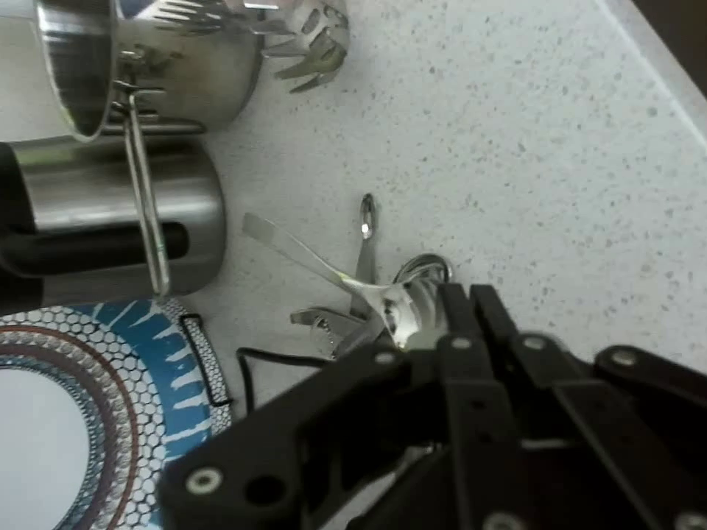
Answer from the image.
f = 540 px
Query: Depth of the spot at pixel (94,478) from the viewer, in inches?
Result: 20.0 in
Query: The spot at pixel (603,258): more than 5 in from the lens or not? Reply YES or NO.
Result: YES
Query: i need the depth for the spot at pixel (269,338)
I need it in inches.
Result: 17.5 in
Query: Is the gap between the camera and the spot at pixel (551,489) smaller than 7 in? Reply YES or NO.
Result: YES
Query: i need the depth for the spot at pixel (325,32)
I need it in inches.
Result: 11.4 in
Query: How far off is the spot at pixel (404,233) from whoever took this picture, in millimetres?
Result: 303 mm
